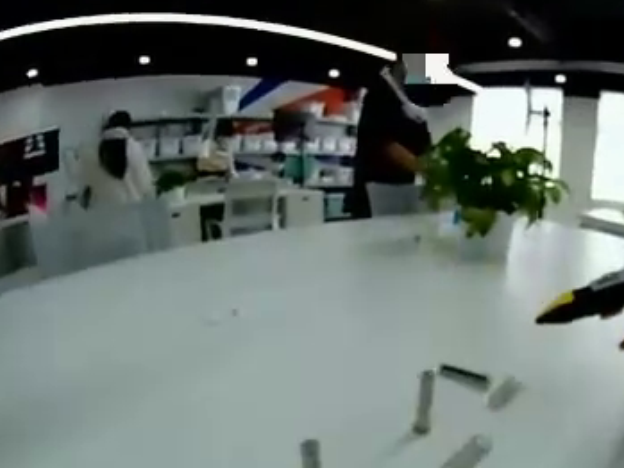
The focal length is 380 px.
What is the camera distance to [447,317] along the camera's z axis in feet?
1.70

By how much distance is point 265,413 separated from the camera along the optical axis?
319 millimetres

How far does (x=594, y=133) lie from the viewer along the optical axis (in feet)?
12.15

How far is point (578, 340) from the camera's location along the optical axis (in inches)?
16.26

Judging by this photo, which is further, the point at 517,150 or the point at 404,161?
the point at 404,161

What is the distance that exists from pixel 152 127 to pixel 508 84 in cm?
480.7

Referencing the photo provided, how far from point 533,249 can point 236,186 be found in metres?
2.30

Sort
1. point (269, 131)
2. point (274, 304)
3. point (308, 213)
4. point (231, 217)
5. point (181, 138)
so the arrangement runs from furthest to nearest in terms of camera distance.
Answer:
point (269, 131)
point (181, 138)
point (308, 213)
point (231, 217)
point (274, 304)

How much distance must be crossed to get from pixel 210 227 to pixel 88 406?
268.1 cm

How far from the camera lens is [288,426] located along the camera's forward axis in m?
0.30

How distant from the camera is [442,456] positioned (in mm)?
244

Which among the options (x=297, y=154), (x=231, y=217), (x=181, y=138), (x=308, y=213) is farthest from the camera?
(x=181, y=138)

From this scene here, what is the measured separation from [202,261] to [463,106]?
535.4 cm

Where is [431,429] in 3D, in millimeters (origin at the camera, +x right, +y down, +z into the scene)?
(99, 165, 279)

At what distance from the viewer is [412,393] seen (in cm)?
33.6

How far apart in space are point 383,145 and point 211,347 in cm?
123.8

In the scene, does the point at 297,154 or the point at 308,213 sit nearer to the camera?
the point at 308,213

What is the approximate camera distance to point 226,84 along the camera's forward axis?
491.9 cm

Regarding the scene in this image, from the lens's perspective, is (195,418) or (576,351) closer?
(195,418)

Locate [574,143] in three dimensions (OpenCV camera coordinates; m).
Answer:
(3.208, -1.352, 3.920)

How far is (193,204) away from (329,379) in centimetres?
262.1

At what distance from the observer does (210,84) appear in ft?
15.82

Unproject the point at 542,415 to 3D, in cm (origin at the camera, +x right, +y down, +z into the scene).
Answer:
(21.2, 16.4, 27.4)
